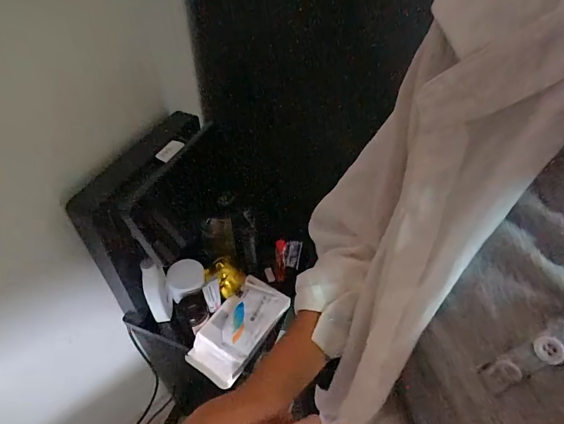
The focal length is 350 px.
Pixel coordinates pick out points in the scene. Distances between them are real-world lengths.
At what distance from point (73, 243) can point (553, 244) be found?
72.7 centimetres

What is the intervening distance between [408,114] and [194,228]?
553 mm

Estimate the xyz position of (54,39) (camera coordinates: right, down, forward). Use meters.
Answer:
(-0.358, -0.270, 0.546)

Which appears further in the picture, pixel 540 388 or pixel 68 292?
pixel 68 292

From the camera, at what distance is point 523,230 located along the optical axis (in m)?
0.18

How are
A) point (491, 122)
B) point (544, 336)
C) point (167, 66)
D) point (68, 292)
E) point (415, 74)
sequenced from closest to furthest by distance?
point (544, 336) → point (491, 122) → point (415, 74) → point (167, 66) → point (68, 292)

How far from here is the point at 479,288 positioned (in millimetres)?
201

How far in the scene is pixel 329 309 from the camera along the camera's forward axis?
0.33 metres

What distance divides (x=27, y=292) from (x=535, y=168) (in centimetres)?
72.8

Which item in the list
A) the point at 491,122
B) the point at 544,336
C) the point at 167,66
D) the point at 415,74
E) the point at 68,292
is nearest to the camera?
the point at 544,336

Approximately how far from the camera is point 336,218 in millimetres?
400

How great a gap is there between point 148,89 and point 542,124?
0.65 m

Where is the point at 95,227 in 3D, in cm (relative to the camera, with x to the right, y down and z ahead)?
(-30.2, 2.6, 56.2)

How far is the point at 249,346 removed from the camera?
652 mm

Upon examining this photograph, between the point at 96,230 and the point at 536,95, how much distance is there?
1.933ft

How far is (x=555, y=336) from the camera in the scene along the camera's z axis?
161mm

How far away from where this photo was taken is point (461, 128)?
0.20m

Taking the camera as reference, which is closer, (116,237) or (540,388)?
(540,388)

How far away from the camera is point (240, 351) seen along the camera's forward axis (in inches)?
25.52

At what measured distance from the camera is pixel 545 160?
0.556ft

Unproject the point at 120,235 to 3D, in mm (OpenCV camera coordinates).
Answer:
(-274, 39, 588)

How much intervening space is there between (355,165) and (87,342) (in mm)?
674

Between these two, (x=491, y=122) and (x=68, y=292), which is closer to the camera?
(x=491, y=122)
